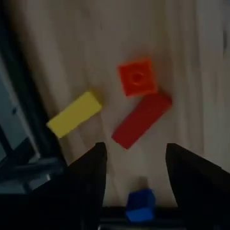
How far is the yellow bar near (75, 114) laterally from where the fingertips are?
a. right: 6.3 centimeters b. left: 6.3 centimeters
b
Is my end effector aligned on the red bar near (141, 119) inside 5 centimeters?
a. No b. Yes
b
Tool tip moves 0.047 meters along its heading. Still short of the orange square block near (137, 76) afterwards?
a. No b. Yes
b
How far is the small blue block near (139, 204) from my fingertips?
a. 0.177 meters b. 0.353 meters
a
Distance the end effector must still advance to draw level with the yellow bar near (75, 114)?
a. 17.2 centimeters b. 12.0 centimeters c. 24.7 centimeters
b
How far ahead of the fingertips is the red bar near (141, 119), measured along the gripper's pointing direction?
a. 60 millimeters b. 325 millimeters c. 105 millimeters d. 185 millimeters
c
